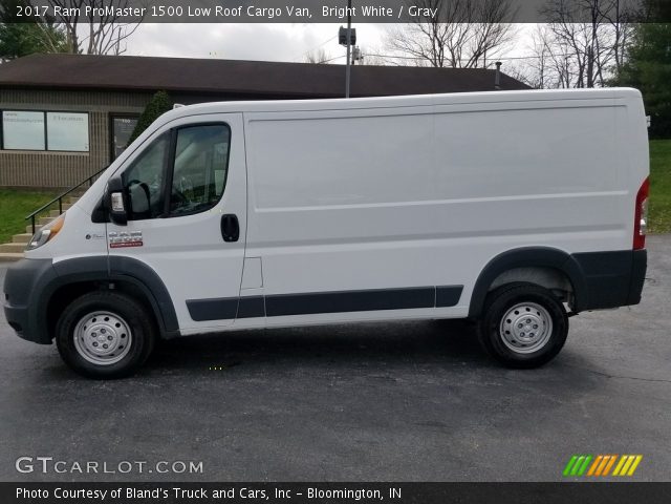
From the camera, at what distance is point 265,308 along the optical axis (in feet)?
17.4

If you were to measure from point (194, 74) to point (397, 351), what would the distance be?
1657 centimetres

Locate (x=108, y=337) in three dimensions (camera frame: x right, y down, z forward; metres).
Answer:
(-1.95, 0.73, 5.23)

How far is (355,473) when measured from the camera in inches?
145

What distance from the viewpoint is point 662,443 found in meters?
4.11

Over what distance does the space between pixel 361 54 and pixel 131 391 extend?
3759cm

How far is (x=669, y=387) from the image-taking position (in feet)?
17.1

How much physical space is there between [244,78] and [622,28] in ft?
102

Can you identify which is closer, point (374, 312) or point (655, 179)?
point (374, 312)

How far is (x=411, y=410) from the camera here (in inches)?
183

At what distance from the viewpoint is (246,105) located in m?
5.19

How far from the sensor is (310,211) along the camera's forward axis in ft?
17.0

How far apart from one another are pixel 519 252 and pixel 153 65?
18.6 metres

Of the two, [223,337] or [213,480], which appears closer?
[213,480]

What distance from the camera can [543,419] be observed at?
14.8ft

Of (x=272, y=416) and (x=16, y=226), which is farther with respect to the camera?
(x=16, y=226)

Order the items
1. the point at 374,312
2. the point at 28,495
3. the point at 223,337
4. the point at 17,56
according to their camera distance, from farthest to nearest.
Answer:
the point at 17,56 → the point at 223,337 → the point at 374,312 → the point at 28,495

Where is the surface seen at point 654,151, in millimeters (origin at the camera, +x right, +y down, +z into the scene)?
(12602, -3952, 24031)

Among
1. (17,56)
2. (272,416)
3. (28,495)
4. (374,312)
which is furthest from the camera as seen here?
(17,56)

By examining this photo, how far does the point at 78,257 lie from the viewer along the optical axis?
5.07 meters

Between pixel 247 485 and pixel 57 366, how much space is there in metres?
3.03

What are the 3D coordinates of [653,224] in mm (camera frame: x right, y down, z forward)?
(7669, -670, 14672)

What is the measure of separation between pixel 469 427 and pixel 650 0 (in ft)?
109
